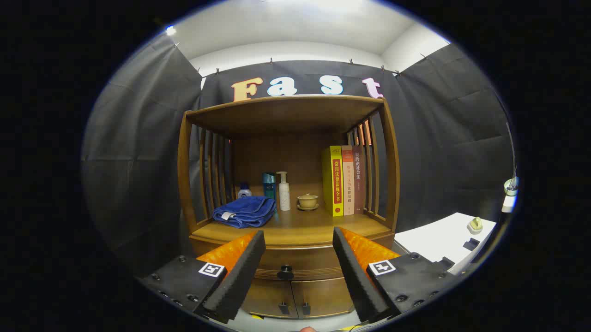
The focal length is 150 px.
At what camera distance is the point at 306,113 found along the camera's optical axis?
1.560 ft

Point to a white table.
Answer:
(443, 239)

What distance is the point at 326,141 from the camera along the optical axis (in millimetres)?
742

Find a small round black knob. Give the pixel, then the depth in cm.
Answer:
[285, 272], 32.0 cm

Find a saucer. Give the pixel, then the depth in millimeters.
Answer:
[308,209], 625 millimeters

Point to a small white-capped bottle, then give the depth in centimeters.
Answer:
[244, 190], 69.7 centimeters

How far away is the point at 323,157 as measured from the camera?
69.3 cm

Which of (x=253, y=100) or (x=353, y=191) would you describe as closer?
(x=253, y=100)

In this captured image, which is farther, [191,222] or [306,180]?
[306,180]

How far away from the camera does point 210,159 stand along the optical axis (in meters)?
0.535

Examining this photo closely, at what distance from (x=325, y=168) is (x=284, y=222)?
12.67 inches

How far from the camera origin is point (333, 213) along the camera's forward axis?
0.537 m

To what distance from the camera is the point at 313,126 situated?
615 mm

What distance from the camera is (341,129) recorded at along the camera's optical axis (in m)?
0.663

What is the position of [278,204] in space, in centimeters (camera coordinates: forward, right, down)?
(71.5, -10.3, 18.1)

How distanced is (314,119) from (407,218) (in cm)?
99.4

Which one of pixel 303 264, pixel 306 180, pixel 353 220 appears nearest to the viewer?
pixel 303 264

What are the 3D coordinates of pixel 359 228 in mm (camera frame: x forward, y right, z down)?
(397, 177, 191)

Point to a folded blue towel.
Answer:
(244, 212)

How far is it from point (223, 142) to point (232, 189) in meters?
0.283

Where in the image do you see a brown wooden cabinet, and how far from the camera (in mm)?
(304,166), 744 mm

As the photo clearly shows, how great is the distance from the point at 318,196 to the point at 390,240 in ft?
1.465

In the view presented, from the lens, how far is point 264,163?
75.6 centimetres
